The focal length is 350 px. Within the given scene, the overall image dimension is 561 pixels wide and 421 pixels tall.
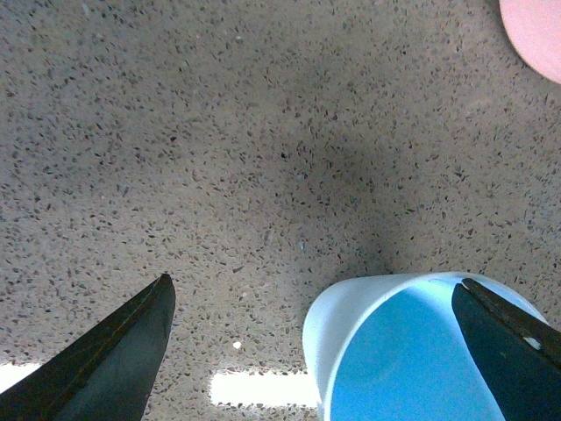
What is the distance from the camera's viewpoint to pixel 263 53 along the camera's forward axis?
0.169m

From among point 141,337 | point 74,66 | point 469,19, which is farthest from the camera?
point 469,19

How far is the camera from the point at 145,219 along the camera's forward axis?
165mm

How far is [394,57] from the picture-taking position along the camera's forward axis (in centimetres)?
17.7

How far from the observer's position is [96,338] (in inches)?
2.86

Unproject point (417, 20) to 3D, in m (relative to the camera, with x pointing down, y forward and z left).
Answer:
(-0.100, 0.177, -0.070)

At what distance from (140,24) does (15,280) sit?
13.1 centimetres

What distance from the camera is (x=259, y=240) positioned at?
0.172m

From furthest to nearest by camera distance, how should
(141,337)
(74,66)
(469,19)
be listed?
1. (469,19)
2. (74,66)
3. (141,337)

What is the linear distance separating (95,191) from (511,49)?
0.733ft

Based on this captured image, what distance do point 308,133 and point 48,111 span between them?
12.0 centimetres

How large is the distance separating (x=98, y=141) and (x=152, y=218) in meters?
0.043

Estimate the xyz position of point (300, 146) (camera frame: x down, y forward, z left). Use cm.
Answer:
(-3.4, 17.3, -1.0)

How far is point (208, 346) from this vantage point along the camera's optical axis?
0.171 metres

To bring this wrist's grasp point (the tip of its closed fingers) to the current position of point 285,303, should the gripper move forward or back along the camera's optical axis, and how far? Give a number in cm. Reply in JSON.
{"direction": "forward", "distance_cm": 7.3}

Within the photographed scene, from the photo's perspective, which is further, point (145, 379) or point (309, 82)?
point (309, 82)

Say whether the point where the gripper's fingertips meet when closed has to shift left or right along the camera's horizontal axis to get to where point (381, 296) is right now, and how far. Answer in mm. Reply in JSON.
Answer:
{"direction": "right", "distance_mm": 22}

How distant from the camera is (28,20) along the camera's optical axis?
0.155 meters

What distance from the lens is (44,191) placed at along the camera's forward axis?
0.520 feet

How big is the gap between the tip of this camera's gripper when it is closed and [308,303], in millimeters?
78

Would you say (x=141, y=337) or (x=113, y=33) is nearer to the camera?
(x=141, y=337)

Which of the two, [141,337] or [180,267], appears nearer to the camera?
[141,337]

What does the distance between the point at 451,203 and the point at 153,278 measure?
0.156m

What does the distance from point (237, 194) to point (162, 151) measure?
4.1cm

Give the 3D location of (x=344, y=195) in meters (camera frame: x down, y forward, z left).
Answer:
(-0.010, 0.176, -0.032)

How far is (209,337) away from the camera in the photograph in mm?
171

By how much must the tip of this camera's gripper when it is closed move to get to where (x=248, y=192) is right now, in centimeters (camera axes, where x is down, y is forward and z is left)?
(-3.2, 6.9, 2.4)
